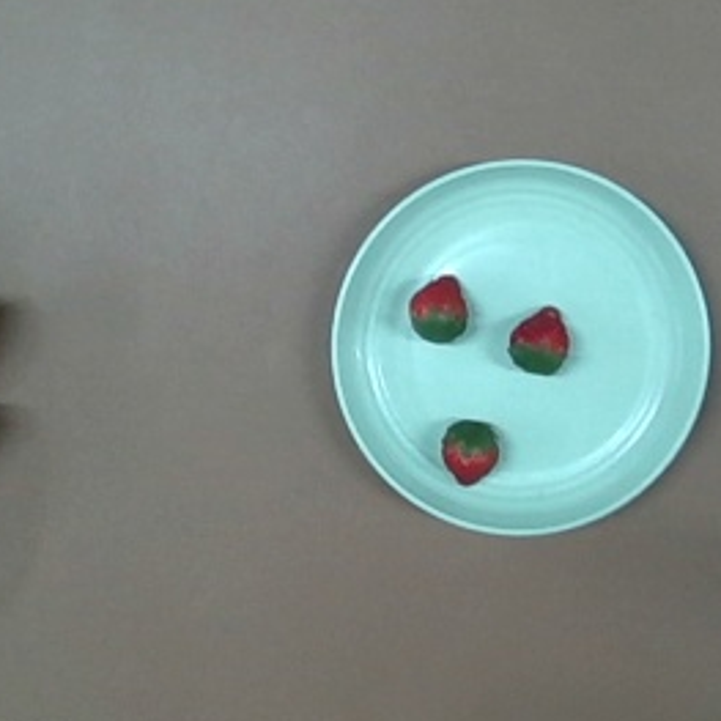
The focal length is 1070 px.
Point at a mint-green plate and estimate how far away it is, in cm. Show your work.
Position in the image: (533, 234)
Edges: (333, 346), (708, 346)
Span in the image = 708 − 333 = 375 px
Actual span ≈ 19.8 cm
Depth = focal length × actual span / span in the image = 1070 × 19.8 / 375 = 56.5 cm
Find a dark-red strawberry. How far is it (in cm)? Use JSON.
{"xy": [434, 305], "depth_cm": 55.0}
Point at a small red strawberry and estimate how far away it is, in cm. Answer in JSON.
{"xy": [472, 442], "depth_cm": 56.6}
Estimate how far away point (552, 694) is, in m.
0.61
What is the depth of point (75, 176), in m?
0.58
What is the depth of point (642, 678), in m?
0.61
